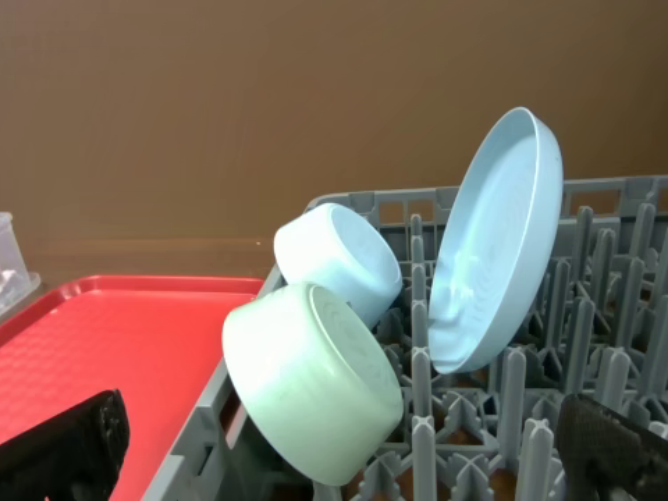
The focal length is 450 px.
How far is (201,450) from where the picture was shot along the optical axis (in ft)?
0.729

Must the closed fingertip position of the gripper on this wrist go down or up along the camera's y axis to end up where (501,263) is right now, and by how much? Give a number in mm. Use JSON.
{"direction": "up", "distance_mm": 25}

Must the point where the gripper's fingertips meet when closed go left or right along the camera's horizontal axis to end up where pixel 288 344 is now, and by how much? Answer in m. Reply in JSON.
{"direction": "left", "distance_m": 0.024}

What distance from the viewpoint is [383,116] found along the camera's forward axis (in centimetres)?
57.1

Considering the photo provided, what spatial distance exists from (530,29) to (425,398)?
440 mm

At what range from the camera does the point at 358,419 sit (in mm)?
220

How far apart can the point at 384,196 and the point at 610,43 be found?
0.303 meters

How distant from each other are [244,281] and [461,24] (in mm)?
387

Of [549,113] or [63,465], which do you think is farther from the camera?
[549,113]

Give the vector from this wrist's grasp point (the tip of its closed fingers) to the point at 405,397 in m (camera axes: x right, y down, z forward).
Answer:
(0.051, 0.073, 0.236)

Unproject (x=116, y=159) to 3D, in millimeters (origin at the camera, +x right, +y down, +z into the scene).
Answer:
(-325, -136, 677)

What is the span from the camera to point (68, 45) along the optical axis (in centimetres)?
61.7

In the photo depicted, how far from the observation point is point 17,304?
1.876 ft

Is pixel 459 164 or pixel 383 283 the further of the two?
pixel 459 164

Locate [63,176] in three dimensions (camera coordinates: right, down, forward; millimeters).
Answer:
(-422, -116, 709)

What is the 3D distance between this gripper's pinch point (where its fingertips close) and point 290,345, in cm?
13.0

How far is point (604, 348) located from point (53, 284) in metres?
0.649

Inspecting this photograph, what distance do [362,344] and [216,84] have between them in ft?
1.530

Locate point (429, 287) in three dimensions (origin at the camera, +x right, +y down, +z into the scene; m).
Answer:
(0.098, 0.038, 0.462)

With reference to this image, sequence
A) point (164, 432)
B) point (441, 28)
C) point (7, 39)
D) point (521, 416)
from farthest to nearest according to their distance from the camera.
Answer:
point (7, 39), point (441, 28), point (164, 432), point (521, 416)

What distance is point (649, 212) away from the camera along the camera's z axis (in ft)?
1.472

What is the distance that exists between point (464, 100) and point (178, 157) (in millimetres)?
401

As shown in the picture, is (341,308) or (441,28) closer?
(341,308)

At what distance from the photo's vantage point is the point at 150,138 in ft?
2.136

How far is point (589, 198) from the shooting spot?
0.468 meters

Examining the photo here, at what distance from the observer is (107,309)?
52.8 cm

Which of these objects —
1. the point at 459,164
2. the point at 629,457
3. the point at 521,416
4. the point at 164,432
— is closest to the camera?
the point at 629,457
